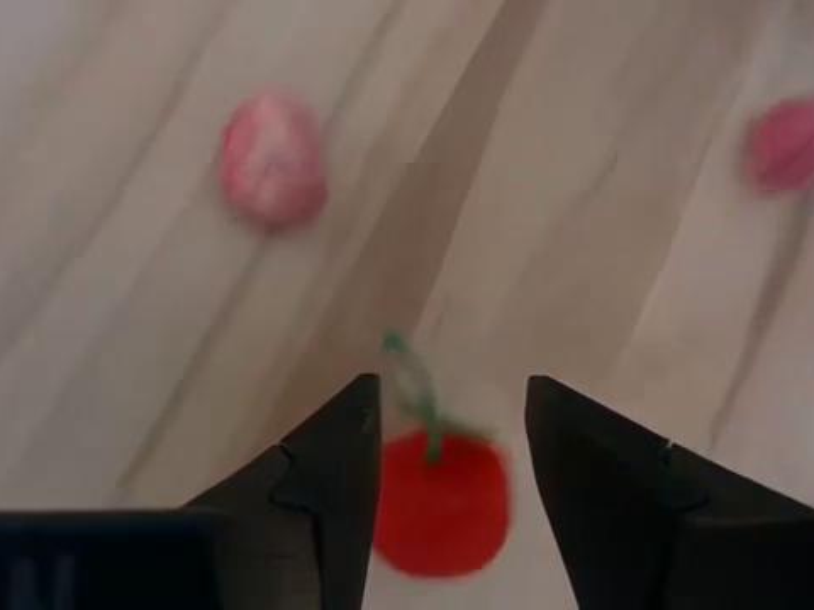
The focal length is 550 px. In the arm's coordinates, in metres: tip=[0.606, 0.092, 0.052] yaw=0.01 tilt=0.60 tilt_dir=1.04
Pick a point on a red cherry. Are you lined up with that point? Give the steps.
Red cherry: pixel (443, 502)
Spot straight below the gripper: (381, 403)
Offset right in the picture ≈ 0.007 m
Offset up in the picture ≈ -0.023 m
Picture right, in the arm's axes = (cos(yaw), sin(yaw)) = (cos(0.01), sin(0.01)) = (1.000, 0.010)
Picture up, in the arm's axes = (-sin(yaw), cos(yaw)) = (-0.010, 1.000)
Move = offset right × picture right + offset up × picture up = 0.007 × (1.000, 0.010) + (-0.023) × (-0.010, 1.000) = (0.007, -0.023) m
Goal = tip + move = (0.606, 0.092) + (0.007, -0.023) = (0.613, 0.069) m
Length of the move = √(0.007² + (-0.023)²) = 0.024 m
Lined up (within 0.02 m)? 0.024 ≥ 0.02, so no
